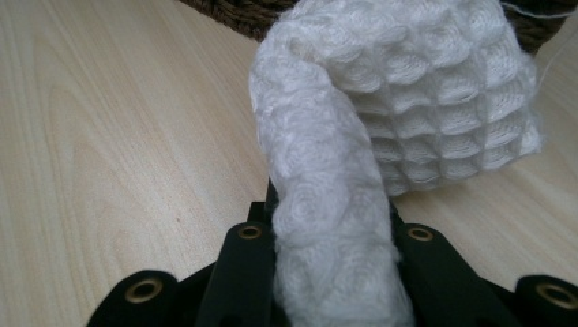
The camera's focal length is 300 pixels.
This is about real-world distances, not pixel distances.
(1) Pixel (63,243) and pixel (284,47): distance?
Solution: 4.7 inches
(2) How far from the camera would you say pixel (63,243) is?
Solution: 4.8 inches
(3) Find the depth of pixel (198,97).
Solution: 5.8 inches
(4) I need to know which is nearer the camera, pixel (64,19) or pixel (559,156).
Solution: Pixel (559,156)
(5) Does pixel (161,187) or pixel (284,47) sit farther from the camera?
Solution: Pixel (161,187)
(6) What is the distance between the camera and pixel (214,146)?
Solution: 5.4 inches
